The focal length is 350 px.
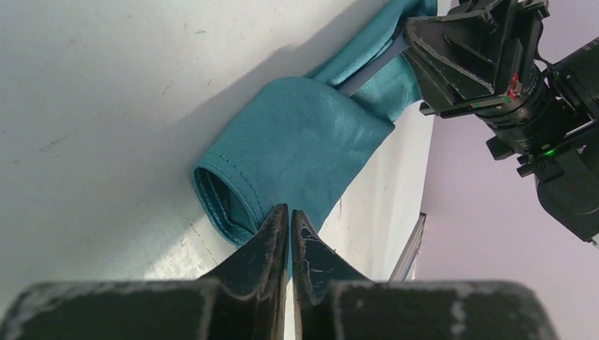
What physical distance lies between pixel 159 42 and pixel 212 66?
0.023 m

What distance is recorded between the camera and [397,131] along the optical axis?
1.183 feet

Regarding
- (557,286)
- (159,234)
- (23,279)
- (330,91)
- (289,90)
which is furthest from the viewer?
(557,286)

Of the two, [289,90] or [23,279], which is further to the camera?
[289,90]

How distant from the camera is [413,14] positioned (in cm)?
24.7

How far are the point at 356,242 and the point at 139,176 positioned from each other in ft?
0.830

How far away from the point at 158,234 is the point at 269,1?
97 millimetres

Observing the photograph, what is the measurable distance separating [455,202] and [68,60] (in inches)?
26.11

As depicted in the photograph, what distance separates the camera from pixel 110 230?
10.0cm

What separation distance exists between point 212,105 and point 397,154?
0.953 ft

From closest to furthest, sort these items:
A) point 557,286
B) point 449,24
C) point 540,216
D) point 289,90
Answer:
point 289,90 → point 449,24 → point 540,216 → point 557,286

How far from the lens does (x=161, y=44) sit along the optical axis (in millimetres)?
101

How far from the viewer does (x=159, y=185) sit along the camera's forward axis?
0.368 ft

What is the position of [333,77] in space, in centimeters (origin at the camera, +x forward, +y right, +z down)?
(18.8, 1.8, -4.9)

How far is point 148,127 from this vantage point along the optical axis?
104mm

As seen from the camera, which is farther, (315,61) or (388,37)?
(388,37)

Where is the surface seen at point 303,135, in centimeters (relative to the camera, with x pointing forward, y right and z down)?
(16.6, 0.2, -1.6)

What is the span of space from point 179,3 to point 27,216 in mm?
70

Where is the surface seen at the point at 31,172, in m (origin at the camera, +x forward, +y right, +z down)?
(0.079, -0.062, 0.001)

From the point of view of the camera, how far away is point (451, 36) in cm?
24.6

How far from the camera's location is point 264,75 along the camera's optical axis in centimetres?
14.7

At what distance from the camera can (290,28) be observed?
0.154 m

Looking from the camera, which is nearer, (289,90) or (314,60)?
(289,90)
